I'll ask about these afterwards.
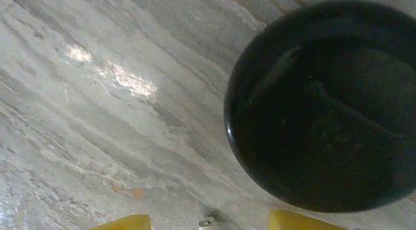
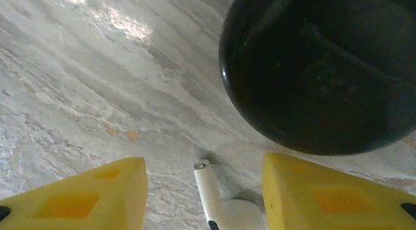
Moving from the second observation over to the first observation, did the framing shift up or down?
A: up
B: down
A
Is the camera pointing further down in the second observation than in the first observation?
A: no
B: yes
B
